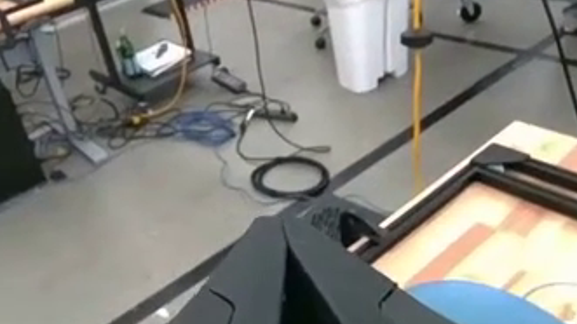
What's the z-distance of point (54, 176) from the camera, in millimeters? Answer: The depth is 2762 mm.
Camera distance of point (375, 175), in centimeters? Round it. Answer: That's 248 cm.
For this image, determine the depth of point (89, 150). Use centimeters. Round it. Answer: 289 cm, roughly.
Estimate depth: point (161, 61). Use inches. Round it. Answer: The camera is 130 in from point (161, 61).
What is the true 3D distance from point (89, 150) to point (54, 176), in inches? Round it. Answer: roughly 9 in
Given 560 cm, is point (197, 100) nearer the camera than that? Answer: Yep.
